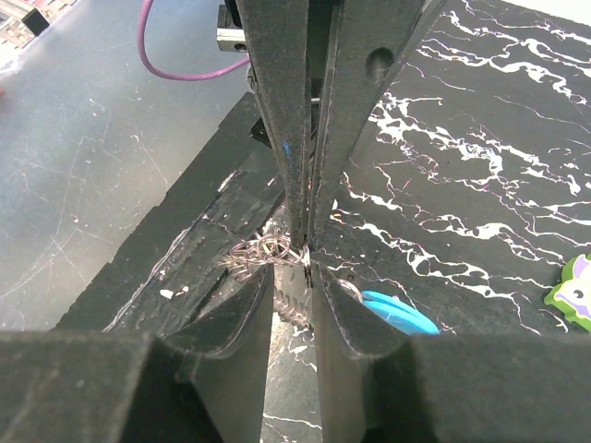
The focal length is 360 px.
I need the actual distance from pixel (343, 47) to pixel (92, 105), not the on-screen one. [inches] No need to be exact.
It comes to 20 inches.
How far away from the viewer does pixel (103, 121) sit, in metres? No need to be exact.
0.48 metres from the camera.
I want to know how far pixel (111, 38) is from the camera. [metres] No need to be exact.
0.55 metres.
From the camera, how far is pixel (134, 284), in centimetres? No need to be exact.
Estimated at 38 centimetres.
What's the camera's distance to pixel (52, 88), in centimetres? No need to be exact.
About 52 centimetres.
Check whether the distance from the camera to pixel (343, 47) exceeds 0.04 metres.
Yes.
